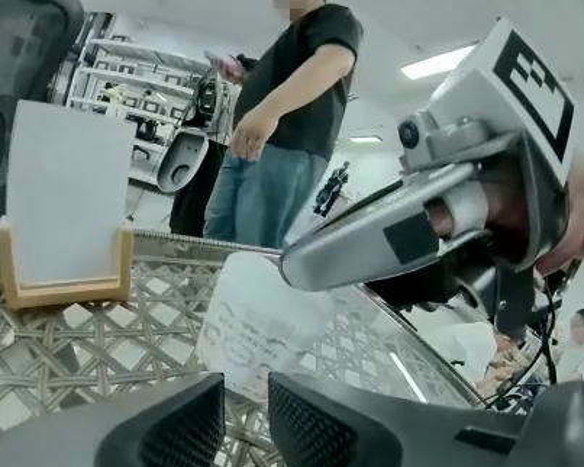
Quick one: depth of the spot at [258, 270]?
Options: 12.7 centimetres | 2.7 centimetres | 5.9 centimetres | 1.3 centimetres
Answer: 12.7 centimetres
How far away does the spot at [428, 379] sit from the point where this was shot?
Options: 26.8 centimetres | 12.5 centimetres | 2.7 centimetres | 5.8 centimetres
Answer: 26.8 centimetres
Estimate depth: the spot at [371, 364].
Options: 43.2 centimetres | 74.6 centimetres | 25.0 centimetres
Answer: 25.0 centimetres
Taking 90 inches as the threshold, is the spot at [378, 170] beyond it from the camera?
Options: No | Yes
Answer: Yes
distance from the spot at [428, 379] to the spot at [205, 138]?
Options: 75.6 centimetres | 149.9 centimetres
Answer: 149.9 centimetres
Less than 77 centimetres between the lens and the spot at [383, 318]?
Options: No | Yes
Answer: Yes
